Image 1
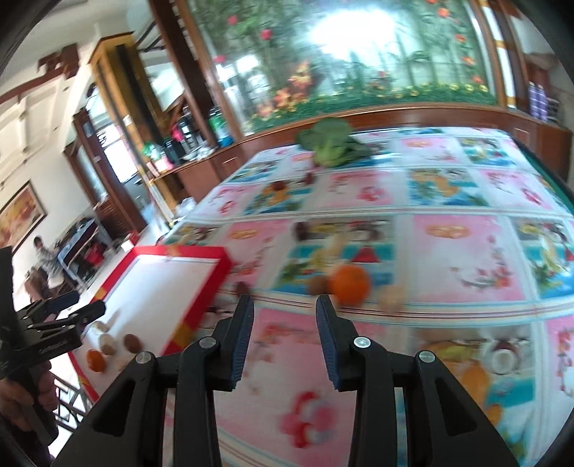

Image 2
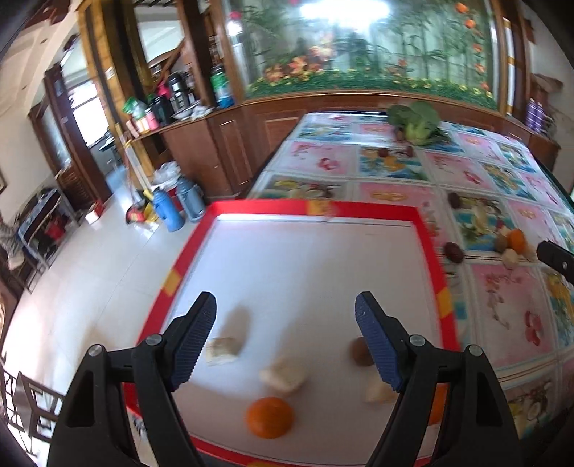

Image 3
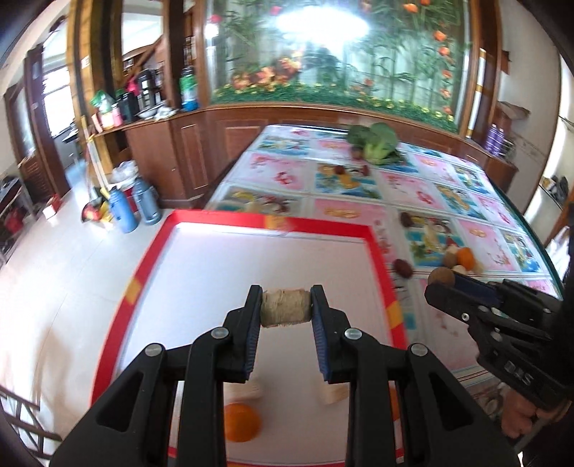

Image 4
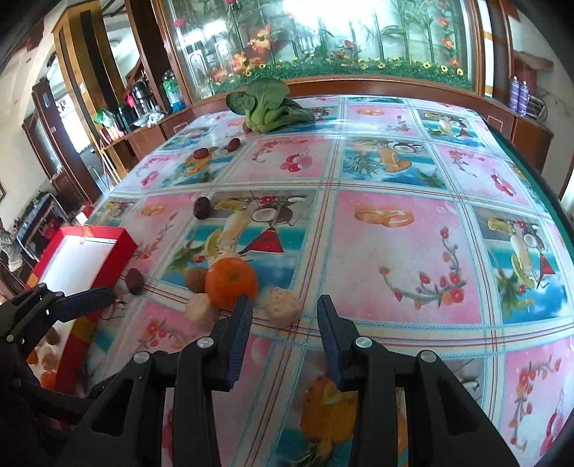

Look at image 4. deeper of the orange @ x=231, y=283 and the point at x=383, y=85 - the point at x=383, y=85
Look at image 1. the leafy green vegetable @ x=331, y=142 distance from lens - 399 mm
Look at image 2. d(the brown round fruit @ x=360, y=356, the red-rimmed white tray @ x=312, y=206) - 173 mm
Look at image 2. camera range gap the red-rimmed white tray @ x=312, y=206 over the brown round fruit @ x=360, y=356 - 126 mm
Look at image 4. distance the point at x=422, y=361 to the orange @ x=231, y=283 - 112 mm
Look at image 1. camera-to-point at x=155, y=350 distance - 203 mm
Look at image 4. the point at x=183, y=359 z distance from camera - 64 mm
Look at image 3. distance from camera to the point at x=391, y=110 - 1110 mm
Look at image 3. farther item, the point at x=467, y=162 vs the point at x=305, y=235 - the point at x=467, y=162
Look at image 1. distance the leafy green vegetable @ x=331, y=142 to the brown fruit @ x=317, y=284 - 317 mm
